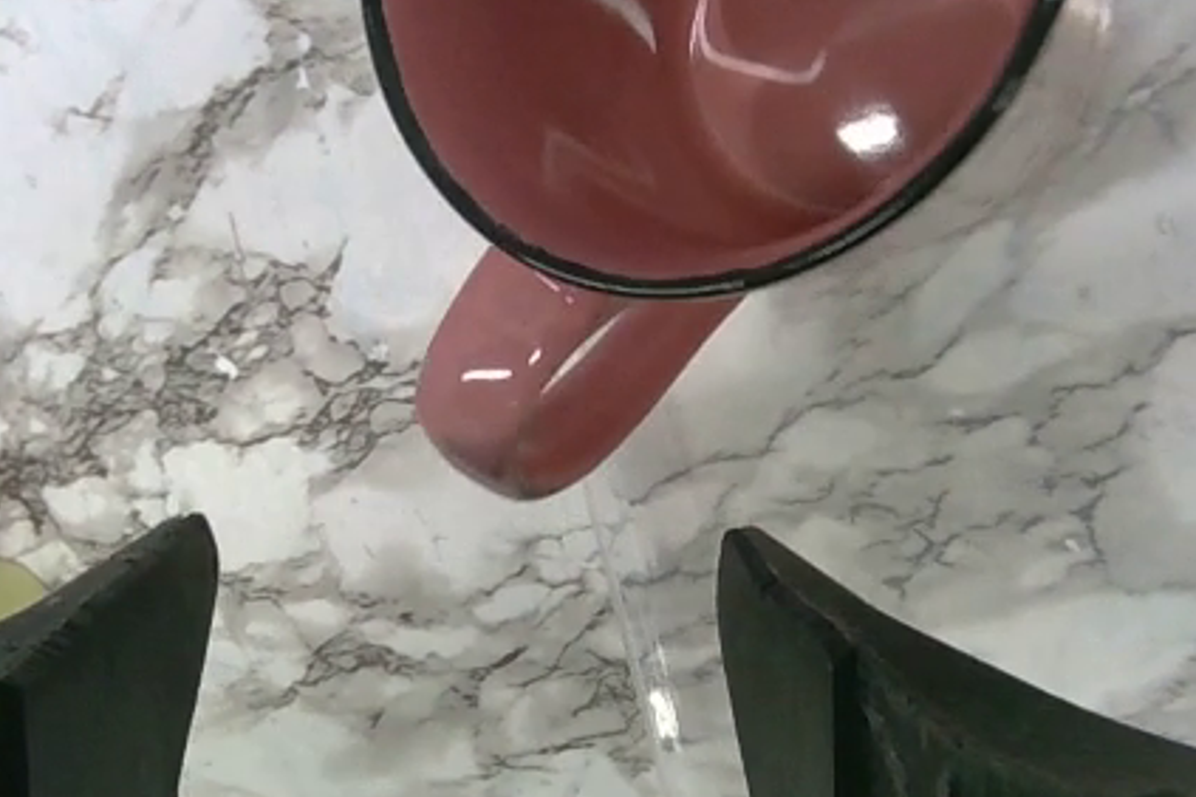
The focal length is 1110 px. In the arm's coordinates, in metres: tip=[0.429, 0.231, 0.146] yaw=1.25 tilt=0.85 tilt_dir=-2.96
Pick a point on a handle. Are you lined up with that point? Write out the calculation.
Handle: pixel (541, 374)
Spot straight below the gripper: (578, 501)
Error right in the image ~ 0.007 m, ignoring height (the point only appears left of the landing spot because of the viewpoint)
Error up in the image ~ 0.023 m
Image right, in the arm's axes = (cos(yaw), sin(yaw)) = (cos(1.25), sin(1.25)) = (0.315, 0.949)
Image up, in the arm's axes = (-sin(yaw), cos(yaw)) = (-0.949, 0.315)
Move = error right * image right + error up * image up = 0.007 * (0.315, 0.949) + 0.023 * (-0.949, 0.315) = (-0.020, 0.014) m
New position = tip + move = (0.429, 0.231) + (-0.020, 0.014) = (0.409, 0.245) m
Distance to move = sqrt((-0.020)**2 + 0.014**2) = 0.024 m
Lined up (within 0.02 m)? 0.024 >= 0.02, so no
